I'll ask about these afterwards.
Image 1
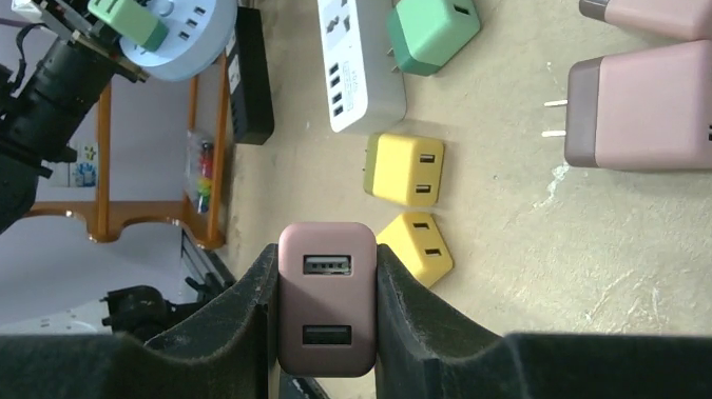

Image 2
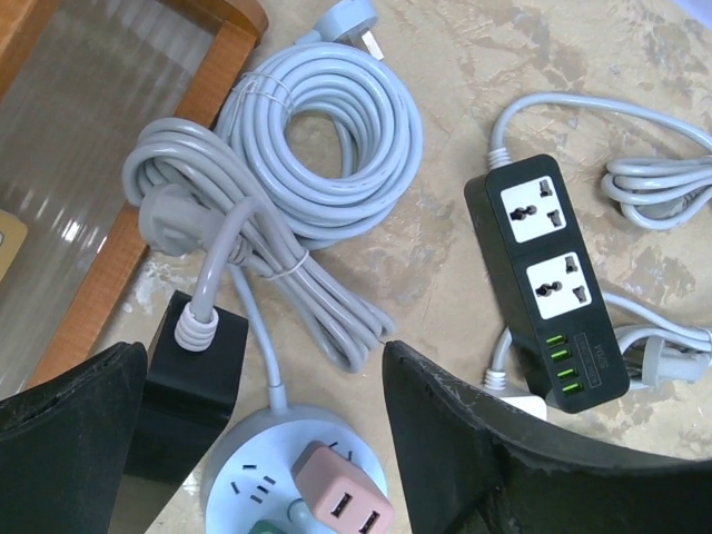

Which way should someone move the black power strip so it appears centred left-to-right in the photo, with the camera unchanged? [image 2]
left

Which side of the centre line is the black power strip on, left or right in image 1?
left

